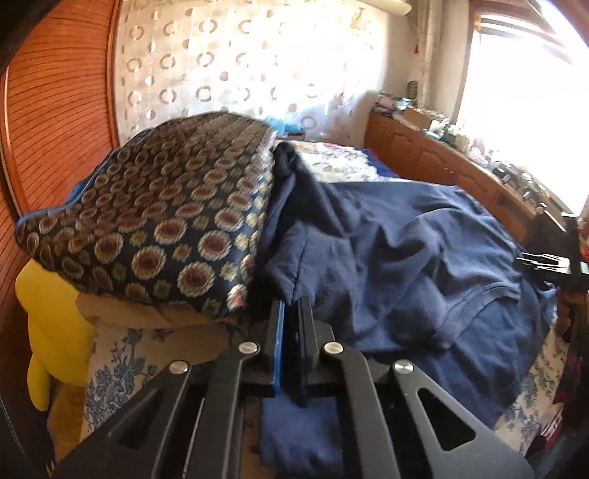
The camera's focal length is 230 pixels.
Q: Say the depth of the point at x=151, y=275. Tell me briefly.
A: In camera coordinates, the point at x=151, y=275 has a depth of 85 mm.
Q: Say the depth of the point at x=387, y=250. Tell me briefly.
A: In camera coordinates, the point at x=387, y=250 has a depth of 197 mm.
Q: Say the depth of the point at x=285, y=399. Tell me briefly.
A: In camera coordinates, the point at x=285, y=399 has a depth of 113 mm.
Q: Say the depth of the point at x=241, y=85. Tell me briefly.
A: In camera coordinates, the point at x=241, y=85 has a depth of 1498 mm.
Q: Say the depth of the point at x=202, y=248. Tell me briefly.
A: In camera coordinates, the point at x=202, y=248 has a depth of 99 mm.
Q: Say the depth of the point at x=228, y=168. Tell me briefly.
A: In camera coordinates, the point at x=228, y=168 has a depth of 152 mm.
